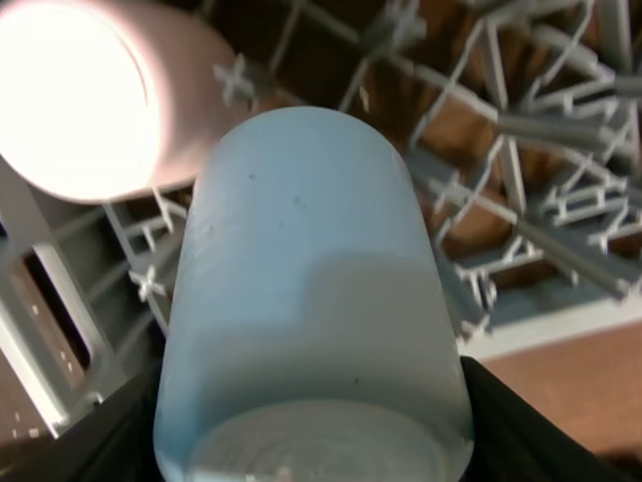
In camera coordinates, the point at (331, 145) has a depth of 10.5 centimeters.
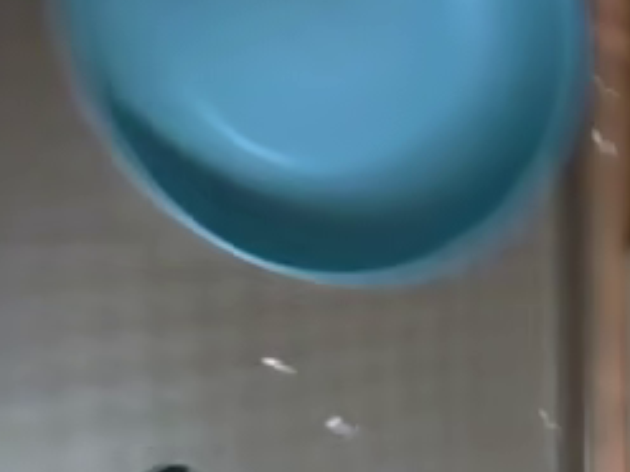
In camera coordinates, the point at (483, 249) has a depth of 37.9 centimeters.
